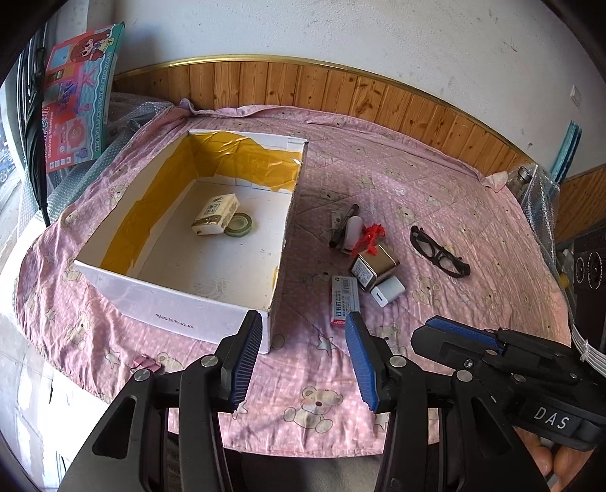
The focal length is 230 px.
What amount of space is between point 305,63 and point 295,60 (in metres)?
0.03

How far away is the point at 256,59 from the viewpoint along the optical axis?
0.51 meters

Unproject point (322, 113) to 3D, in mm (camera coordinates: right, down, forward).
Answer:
(62, -463, 648)

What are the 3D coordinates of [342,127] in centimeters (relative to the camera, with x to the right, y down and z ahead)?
(13.2, -42.5, 67.5)

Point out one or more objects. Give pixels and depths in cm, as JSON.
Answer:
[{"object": "pink bedspread", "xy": [311, 382], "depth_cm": 24.3}, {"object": "small staple box", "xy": [344, 299], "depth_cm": 30.4}, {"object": "tape roll", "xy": [239, 224], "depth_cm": 36.8}, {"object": "white box", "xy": [197, 307], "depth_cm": 17.3}, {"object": "pen", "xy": [343, 226], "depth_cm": 38.0}, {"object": "tissue pack", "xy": [216, 214], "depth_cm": 33.7}]

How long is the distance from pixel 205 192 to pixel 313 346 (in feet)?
1.12

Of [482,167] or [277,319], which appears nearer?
[277,319]

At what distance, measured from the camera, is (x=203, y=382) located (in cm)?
6.5

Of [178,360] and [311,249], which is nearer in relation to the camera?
[178,360]

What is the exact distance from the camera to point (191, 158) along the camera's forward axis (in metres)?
0.39

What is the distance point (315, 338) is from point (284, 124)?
2.058 ft

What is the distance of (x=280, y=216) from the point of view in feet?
1.32

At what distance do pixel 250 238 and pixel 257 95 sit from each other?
0.56 meters

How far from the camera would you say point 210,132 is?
1.139 feet

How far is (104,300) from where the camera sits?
252mm

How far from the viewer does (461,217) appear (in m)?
0.51

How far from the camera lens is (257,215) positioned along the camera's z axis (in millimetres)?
397

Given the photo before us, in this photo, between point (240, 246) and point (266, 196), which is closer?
point (240, 246)
